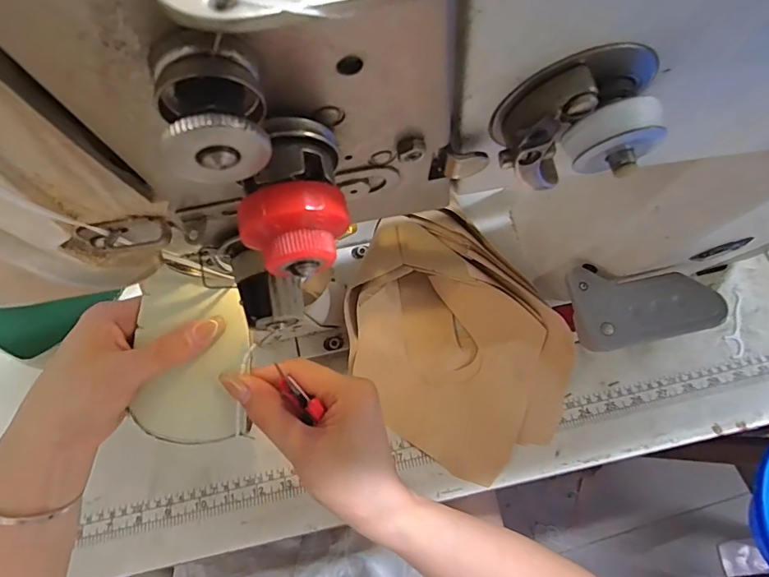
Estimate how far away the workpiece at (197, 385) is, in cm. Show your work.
Opposite edges: (197, 278), (186, 444)
Actual size ≈ 10.1 cm
Size in the image = √((197 − 186)² + (444 − 278)²) = 166 px
Focal length ≈ 460 px
Distance = focal length × actual size ÷ size in the image = 460 × 10.1 ÷ 166 = 28.0 cm
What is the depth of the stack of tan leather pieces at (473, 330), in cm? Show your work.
Opposite edges: (364, 257), (548, 443)
Actual size ≈ 23.4 cm
Size in the image = √((548 − 364)² + (443 − 257)²) = 262 px
Distance = focal length × actual size ÷ size in the image = 460 × 23.4 ÷ 262 = 41.1 cm
